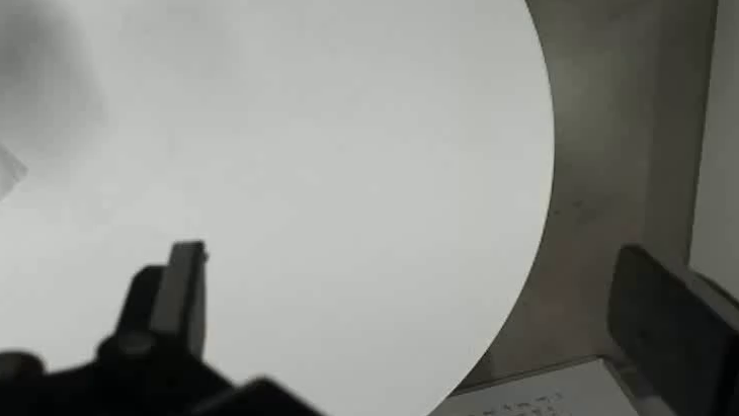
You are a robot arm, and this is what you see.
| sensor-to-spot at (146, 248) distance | 74.2 centimeters |
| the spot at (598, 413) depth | 182.5 centimeters |
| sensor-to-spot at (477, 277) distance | 84.8 centimeters |
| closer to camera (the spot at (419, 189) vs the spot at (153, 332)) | the spot at (153, 332) |
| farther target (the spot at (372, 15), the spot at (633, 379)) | the spot at (633, 379) |
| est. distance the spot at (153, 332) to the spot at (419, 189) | 66.3 centimeters |
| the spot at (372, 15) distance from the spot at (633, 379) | 153.9 centimeters |
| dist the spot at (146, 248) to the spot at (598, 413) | 138.7 centimeters |
